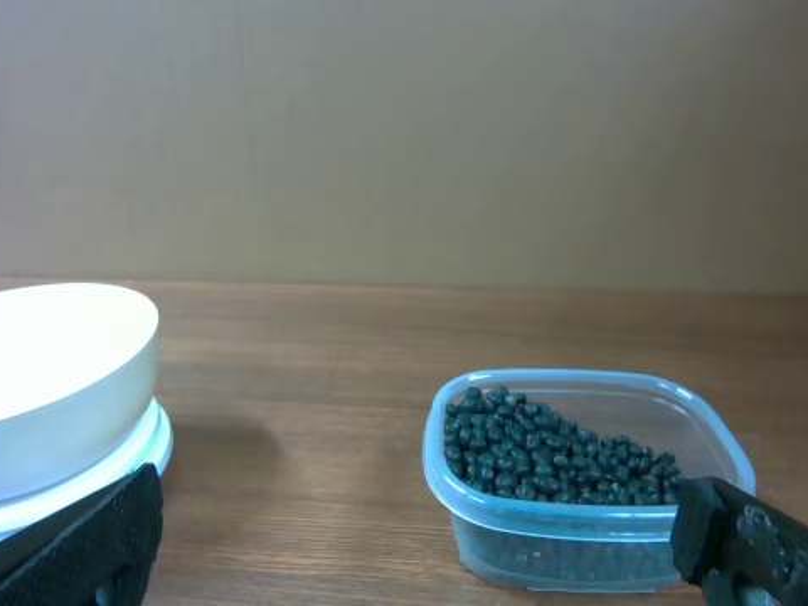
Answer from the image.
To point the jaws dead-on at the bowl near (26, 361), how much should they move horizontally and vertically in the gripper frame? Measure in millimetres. The gripper should go 280 millimetres left and 122 millimetres down.
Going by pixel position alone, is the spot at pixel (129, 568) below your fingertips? Yes.
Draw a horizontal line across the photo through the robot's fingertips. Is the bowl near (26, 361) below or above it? In the photo, the bowl near (26, 361) is above the robot's fingertips.
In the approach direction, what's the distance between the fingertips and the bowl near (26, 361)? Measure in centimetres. 25.0 centimetres ahead.
